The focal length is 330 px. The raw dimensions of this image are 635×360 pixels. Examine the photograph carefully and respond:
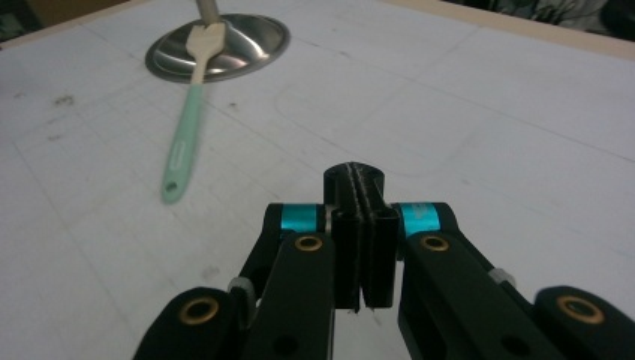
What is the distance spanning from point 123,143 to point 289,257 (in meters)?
0.224

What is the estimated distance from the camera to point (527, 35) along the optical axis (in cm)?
30.9

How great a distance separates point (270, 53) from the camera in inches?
12.15

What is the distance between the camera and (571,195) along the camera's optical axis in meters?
0.178

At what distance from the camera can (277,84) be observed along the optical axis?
0.910 ft

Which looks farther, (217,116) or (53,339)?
(217,116)

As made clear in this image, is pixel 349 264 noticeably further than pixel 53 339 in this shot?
No

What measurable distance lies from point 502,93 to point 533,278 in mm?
154

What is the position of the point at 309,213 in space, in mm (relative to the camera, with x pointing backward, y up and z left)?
(-83, -9, 2)

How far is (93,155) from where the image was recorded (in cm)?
22.9

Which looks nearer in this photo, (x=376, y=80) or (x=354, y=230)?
(x=354, y=230)

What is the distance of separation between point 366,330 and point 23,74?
40.2 centimetres

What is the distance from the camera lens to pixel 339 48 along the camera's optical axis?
31.4 centimetres

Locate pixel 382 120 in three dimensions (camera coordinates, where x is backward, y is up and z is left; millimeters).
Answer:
(-234, 42, -47)

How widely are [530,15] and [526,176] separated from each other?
5.417 ft

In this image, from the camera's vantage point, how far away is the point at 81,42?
0.367 meters

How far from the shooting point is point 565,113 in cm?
22.7

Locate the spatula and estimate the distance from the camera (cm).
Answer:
(186, 138), 23.0 cm
